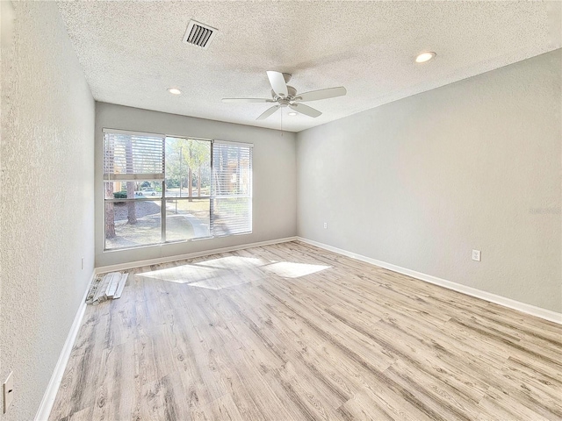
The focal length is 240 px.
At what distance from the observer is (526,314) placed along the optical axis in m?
2.44

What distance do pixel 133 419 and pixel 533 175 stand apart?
3.83 m

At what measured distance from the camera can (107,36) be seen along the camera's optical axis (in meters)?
2.03

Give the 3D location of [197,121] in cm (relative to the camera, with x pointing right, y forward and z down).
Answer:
(-153, 438, -163)

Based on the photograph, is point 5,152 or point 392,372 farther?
point 392,372

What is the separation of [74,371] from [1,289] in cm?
117

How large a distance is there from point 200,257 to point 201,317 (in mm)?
2154

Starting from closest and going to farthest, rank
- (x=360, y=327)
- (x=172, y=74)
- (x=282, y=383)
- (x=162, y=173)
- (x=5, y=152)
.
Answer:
1. (x=5, y=152)
2. (x=282, y=383)
3. (x=360, y=327)
4. (x=172, y=74)
5. (x=162, y=173)

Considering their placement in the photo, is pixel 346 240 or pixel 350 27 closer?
pixel 350 27

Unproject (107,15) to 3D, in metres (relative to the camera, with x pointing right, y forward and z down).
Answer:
(-1.29, 1.78, -1.45)

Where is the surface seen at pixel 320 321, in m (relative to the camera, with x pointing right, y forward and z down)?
(0.39, 2.36, 1.10)

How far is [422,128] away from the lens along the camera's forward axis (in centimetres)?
329

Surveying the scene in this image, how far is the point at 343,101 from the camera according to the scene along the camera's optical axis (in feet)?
11.7

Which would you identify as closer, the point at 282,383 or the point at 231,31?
the point at 282,383

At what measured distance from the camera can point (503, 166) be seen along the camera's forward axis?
2.59 m

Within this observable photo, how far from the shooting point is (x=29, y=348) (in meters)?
1.22

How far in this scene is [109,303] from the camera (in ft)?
8.88

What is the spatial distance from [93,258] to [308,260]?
332 centimetres

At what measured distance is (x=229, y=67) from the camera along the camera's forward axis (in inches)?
99.7

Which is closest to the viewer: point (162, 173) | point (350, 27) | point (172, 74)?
point (350, 27)

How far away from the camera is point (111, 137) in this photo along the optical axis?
370cm

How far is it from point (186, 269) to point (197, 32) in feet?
10.2

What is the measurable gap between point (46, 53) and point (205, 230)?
11.4 ft
